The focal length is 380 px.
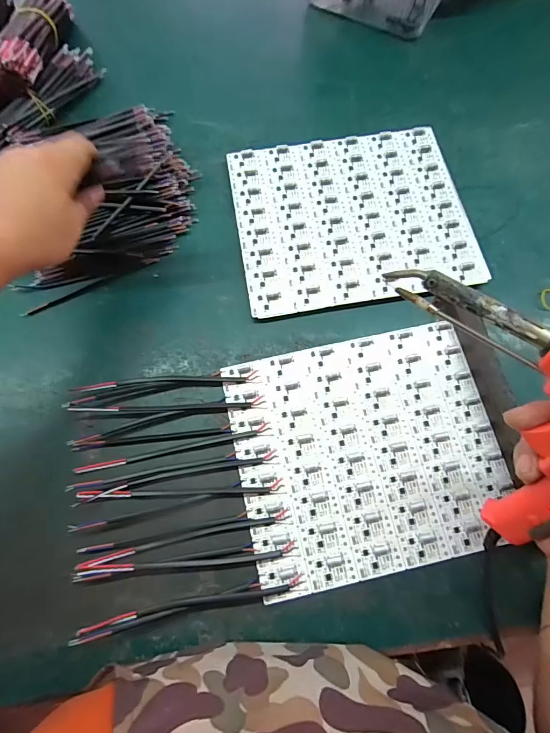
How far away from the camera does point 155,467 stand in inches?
13.14

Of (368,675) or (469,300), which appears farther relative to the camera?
(368,675)

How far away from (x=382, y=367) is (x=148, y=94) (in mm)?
446

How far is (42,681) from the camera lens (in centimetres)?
28.5

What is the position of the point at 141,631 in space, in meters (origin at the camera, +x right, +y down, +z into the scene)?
(-0.107, 0.211, 0.300)

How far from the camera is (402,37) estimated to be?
1.670ft

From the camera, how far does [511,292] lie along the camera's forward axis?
38.2 centimetres

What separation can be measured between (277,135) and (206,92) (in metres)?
0.115

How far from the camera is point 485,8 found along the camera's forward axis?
1.720 feet

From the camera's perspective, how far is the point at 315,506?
0.324m

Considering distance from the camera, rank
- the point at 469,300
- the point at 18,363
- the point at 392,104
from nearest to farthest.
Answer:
the point at 469,300, the point at 18,363, the point at 392,104

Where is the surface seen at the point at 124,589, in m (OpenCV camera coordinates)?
(-0.124, 0.184, 0.311)

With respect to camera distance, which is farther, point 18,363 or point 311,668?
point 18,363

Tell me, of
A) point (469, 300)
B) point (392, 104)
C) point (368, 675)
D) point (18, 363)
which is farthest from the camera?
point (392, 104)

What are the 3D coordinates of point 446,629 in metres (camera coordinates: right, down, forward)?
(0.136, 0.209, 0.298)

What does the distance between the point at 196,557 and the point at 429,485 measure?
0.684ft

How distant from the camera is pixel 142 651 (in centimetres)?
29.6

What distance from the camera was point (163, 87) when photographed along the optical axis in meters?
0.477

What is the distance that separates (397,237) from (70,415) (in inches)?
14.56

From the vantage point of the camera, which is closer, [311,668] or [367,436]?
[311,668]

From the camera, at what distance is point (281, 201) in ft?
1.344

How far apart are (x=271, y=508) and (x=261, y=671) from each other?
4.26 inches

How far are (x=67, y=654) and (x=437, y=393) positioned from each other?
37.8cm
